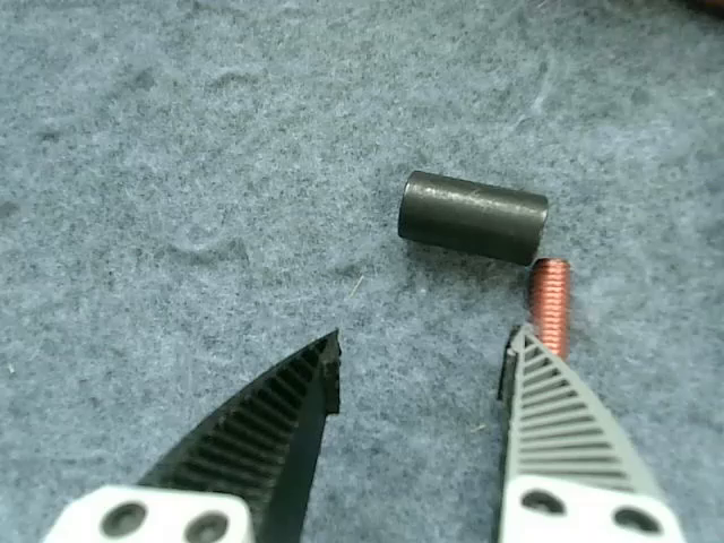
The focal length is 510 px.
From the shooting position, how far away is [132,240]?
156mm

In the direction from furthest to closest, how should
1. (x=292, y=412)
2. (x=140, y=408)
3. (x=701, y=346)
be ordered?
1. (x=140, y=408)
2. (x=701, y=346)
3. (x=292, y=412)

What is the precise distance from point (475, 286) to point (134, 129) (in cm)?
11.5

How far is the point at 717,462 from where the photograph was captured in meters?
0.12

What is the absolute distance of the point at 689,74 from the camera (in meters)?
0.13

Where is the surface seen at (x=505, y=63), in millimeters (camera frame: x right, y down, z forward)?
(40, -57, 141)

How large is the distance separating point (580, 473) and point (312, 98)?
11.8cm

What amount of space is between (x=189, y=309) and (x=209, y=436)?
6.4 centimetres

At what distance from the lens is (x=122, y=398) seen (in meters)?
0.15

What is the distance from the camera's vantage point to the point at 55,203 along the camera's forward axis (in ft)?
0.53

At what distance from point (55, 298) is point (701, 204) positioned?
184mm

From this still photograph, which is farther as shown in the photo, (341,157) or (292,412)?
(341,157)

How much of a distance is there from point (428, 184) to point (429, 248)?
0.02 m

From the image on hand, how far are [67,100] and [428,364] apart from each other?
0.14m

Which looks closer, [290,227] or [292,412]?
[292,412]

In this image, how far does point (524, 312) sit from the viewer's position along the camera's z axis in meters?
0.13

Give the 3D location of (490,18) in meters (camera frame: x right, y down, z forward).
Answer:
(0.036, -0.071, 0.143)

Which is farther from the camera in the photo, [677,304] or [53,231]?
[53,231]

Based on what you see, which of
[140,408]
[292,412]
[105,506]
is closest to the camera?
[105,506]

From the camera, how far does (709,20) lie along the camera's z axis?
133 millimetres

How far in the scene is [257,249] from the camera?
14.8 centimetres

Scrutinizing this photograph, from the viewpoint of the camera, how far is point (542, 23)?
0.14 m

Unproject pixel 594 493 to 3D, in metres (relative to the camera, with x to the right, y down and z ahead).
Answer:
(0.034, 0.032, 0.074)
